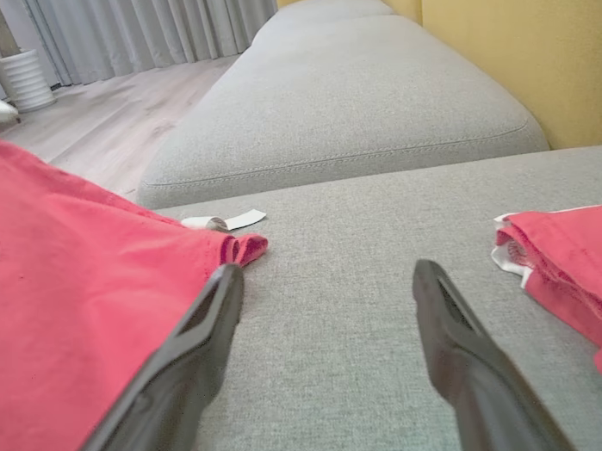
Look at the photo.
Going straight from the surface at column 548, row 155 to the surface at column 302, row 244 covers 0.8 ft.
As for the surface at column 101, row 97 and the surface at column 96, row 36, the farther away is the surface at column 96, row 36.
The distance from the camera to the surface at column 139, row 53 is 11.5 ft.
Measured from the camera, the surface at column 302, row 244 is 0.9 ft away.
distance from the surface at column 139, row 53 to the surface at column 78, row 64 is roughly 1.7 ft
